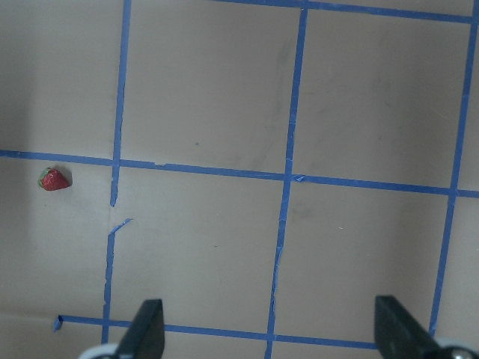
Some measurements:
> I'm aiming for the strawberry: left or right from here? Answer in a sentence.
The answer is left.
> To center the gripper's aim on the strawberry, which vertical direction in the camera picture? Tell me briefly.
Up, in its own frame.
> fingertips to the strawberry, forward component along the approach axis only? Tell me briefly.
Close to 12.1 in.
